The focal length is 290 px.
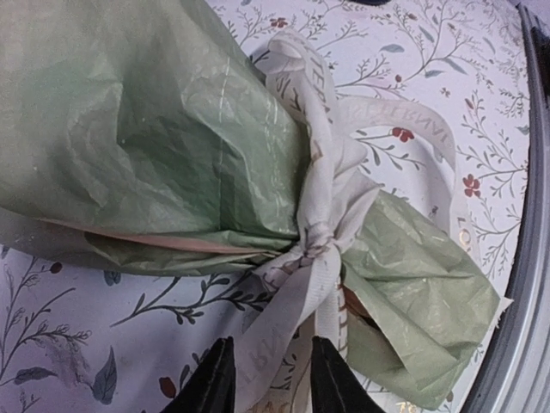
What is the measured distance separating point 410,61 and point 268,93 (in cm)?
16.7

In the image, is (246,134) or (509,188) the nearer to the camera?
(246,134)

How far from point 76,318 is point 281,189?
4.77 inches

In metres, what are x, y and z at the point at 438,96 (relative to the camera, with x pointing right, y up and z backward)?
(0.128, 0.081, -0.191)

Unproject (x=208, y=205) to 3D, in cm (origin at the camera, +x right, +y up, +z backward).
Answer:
(-2.4, -0.1, -10.6)

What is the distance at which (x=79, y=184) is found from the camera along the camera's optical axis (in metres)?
0.08

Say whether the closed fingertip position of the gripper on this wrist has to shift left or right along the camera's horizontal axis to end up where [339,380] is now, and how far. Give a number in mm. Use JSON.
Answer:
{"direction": "right", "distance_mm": 17}

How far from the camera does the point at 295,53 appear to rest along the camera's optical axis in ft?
0.38

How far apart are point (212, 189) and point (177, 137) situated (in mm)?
22

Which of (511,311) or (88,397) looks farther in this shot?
(511,311)

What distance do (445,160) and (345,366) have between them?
0.16 metres

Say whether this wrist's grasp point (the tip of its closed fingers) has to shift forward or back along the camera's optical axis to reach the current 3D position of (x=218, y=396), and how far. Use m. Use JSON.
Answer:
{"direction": "back", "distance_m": 0.023}

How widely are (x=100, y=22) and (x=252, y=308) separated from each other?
13.8 centimetres

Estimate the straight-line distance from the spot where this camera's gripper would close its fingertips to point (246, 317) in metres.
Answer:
0.04

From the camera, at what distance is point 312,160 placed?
0.316 ft

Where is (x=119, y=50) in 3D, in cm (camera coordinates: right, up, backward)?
(-5.6, 5.5, -8.7)

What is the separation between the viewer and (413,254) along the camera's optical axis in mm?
107

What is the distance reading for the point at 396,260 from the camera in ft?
0.34

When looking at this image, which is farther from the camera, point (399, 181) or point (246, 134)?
point (399, 181)

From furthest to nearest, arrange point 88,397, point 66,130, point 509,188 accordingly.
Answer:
1. point 509,188
2. point 88,397
3. point 66,130

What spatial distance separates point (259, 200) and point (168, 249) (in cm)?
3.6

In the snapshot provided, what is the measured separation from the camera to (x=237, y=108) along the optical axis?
95 mm

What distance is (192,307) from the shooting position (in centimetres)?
12.8

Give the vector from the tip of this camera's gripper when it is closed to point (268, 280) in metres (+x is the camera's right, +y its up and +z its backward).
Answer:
(-0.002, 0.022, -0.014)

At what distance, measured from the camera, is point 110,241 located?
0.289 feet

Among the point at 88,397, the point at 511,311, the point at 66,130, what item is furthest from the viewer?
the point at 511,311

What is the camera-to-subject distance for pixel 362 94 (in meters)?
0.18
